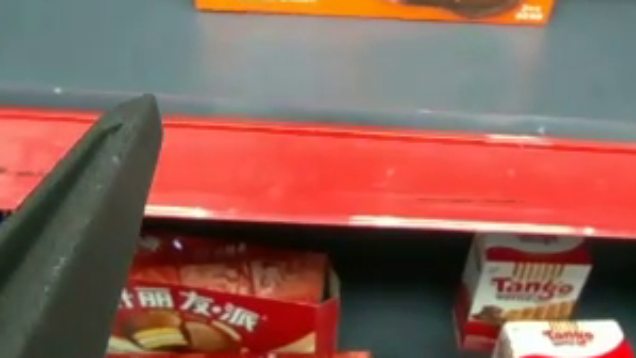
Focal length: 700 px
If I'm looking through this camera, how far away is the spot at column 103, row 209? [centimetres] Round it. 10 centimeters
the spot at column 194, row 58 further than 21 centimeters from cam yes
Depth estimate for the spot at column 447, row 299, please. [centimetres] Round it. 70 centimeters
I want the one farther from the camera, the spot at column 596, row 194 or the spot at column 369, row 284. the spot at column 369, row 284
